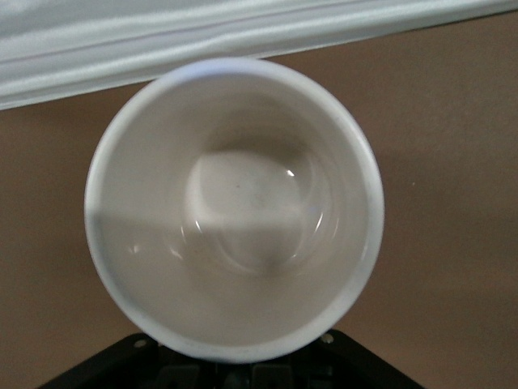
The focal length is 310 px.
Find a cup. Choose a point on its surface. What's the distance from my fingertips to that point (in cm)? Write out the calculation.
Where the fingertips would meet: at (240, 310), depth ≈ 16.4 cm
Cup: at (235, 194), depth ≈ 18.0 cm
Ahead = object depth - fingertip depth = 18.0 - 16.4 = 1.6 cm
Right of the fingertips ≈ -0.4 cm
Down from the fingertips ≈ -6.0 cm
Total distance = sqrt(ahead^2 + right^2 + down^2) = sqrt(1.6^2 + (-0.4)^2 + (-6.0)^2) = 6.2 cm
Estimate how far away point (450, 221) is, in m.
0.214
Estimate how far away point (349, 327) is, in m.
0.229
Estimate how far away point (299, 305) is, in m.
0.114
